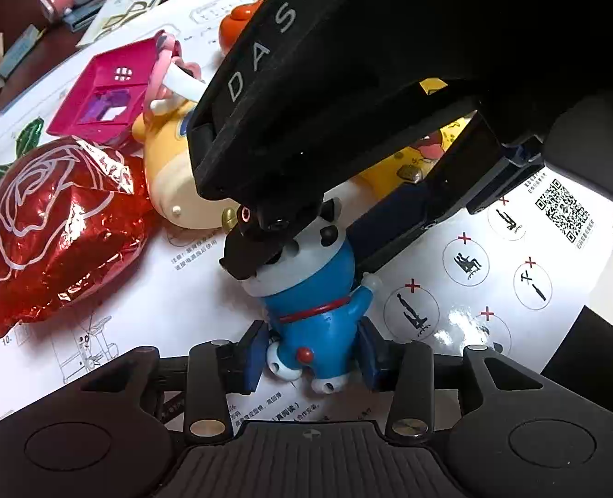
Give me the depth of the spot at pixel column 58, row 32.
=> 47.0 cm.
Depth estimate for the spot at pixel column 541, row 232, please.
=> 19.0 cm.
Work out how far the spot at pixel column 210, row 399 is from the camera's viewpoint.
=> 7.3 cm.
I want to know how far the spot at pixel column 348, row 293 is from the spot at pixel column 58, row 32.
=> 78.6 cm.
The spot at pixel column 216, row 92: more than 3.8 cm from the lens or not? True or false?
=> True.
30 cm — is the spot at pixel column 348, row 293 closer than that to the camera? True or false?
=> True.
